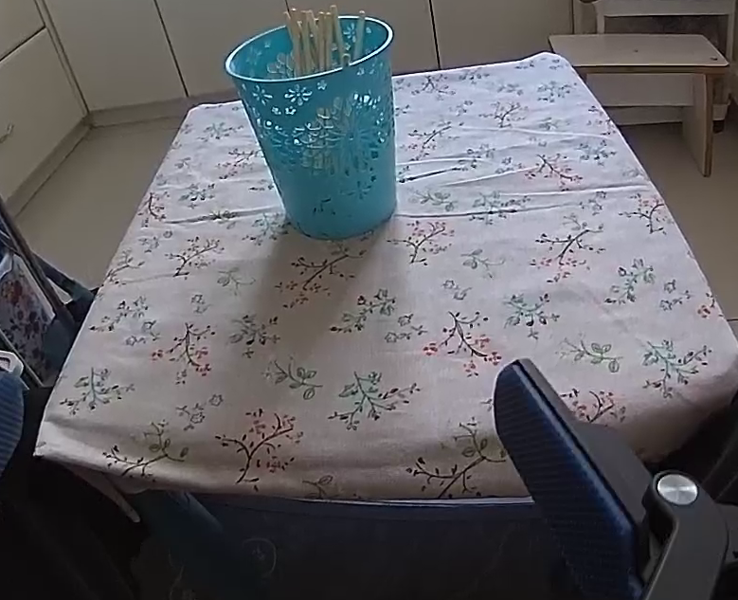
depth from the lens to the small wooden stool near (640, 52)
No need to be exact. roughly 1021 millimetres
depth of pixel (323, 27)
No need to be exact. roughly 457 millimetres
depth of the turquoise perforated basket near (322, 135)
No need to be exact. roughly 418 millimetres
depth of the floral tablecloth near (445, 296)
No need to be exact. roughly 435 millimetres
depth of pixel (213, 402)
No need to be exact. roughly 387 millimetres
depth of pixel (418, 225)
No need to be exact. roughly 499 millimetres
